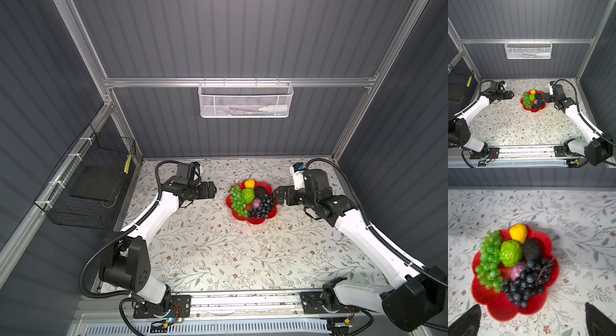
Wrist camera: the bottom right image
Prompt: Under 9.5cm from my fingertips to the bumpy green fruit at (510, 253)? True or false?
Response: false

